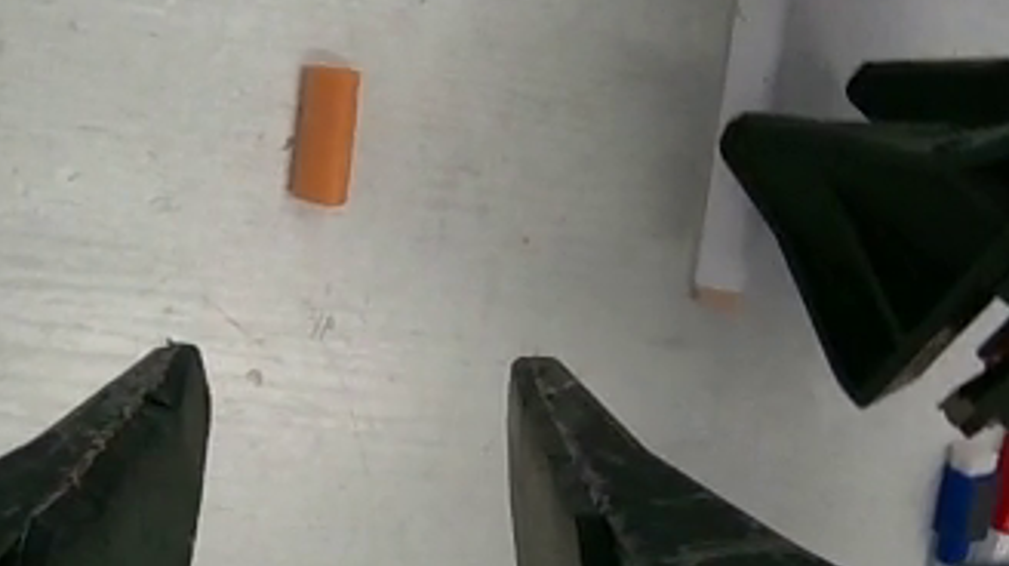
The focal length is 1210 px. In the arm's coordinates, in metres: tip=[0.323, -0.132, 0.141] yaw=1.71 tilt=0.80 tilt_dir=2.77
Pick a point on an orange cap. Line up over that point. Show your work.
Orange cap: pixel (327, 118)
Where the gripper would land: (111, 211)
Offset right in the picture: about 0.047 m
Offset up in the picture: about 0.019 m
Picture right, in the arm's axes = (cos(yaw), sin(yaw)) = (cos(1.71), sin(1.71)) = (-0.139, 0.990)
Picture up, in the arm's axes = (-sin(yaw), cos(yaw)) = (-0.990, -0.139)
Move = offset right * picture right + offset up * picture up = 0.047 * (-0.139, 0.990) + 0.019 * (-0.990, -0.139) = (-0.025, 0.044) m
Target = tip + move = (0.323, -0.132) + (-0.025, 0.044) = (0.298, -0.088) m
Length of the move = sqrt((-0.025)^2 + 0.044^2) = 0.051 m
Lined up to begin with (within 0.02 m)? 0.051 >= 0.02, so no
